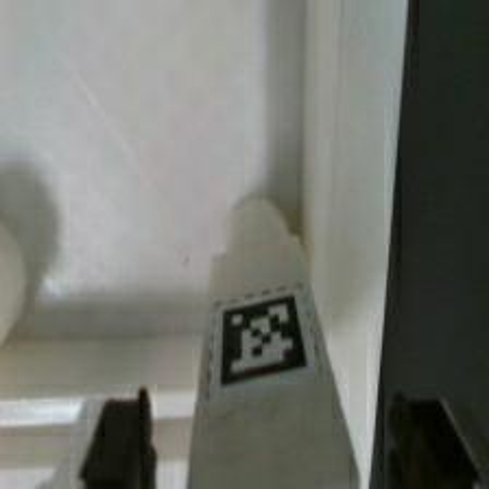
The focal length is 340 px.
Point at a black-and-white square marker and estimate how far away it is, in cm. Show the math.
Position in the image: (260, 337)
Opposite edges: (213, 347), (311, 327)
Size in the image = √((311 - 213)² + (347 - 327)²) = 100 px
Physical size ≈ 2.6 cm
Distance from the camera = focal length · physical size / size in the image = 340 · 2.6 / 100 = 8.8 cm
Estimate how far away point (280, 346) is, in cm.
8.9
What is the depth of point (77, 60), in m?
0.134
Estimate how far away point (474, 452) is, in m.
0.071
